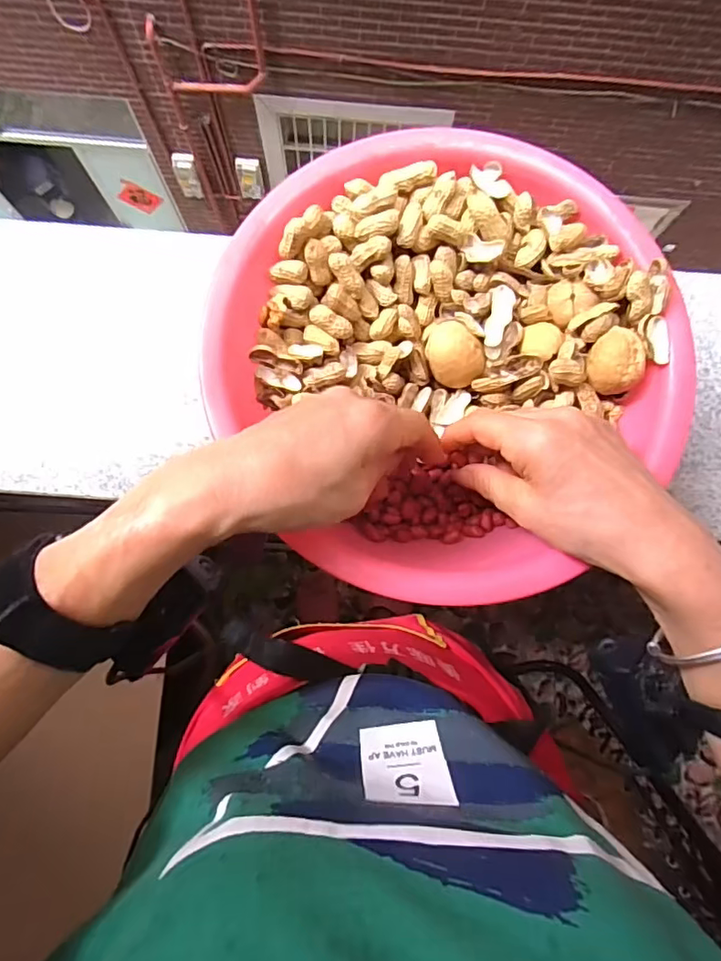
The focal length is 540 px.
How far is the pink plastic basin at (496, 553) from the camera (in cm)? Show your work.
Endpoints: (200, 365), (696, 365)
True span ≈ 29.9 cm
Apparent span = 696 - 200 = 496 px
Depth = focal length × true span / apparent span = 540 × 29.9 / 496 = 32.6 cm
